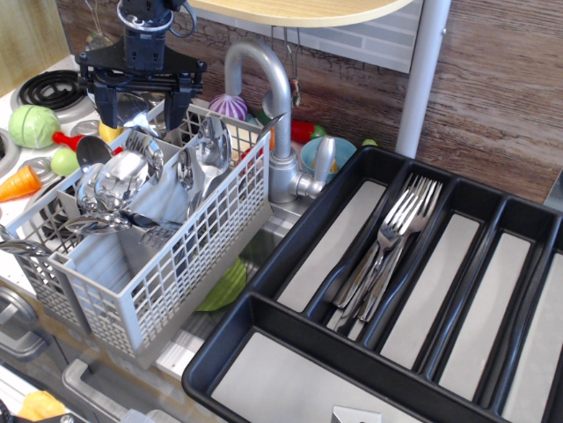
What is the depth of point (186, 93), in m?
0.448
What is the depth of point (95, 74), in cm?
42.6
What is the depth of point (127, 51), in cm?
40.8
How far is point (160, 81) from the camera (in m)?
0.447
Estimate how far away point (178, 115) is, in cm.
46.8
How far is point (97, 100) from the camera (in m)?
0.436
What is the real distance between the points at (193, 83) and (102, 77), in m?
0.073
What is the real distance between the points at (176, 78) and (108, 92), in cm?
5.7
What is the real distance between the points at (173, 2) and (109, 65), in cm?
7.8
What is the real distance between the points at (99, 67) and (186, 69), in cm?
6.8
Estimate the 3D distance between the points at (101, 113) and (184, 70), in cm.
8.0
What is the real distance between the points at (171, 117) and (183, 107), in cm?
1.8
